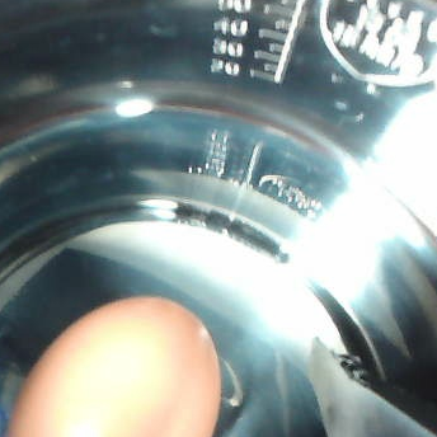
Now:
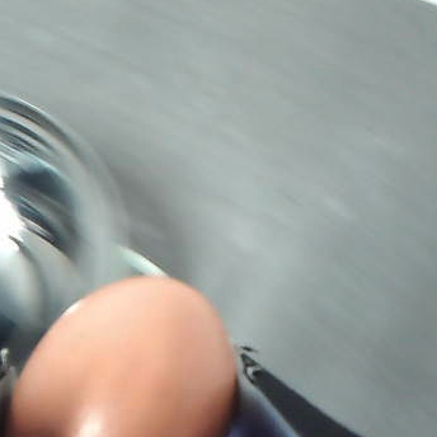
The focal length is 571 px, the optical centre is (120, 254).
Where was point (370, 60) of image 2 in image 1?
out of view
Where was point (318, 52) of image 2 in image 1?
out of view
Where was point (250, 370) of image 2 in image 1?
on the gripper
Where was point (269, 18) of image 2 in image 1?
out of view
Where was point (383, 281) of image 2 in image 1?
out of view
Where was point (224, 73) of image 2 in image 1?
out of view
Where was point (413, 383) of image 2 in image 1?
out of view
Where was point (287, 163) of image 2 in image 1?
out of view
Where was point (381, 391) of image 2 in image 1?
out of view
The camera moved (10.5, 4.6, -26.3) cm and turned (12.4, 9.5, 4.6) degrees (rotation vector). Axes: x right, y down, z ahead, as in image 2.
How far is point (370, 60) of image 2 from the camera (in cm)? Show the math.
Same point in image 1: out of view, so can't triangulate
Depth ≈ 54.7 cm
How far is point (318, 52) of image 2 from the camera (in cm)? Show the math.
Same point in image 1: out of view, so can't triangulate
Depth ≈ 55.0 cm
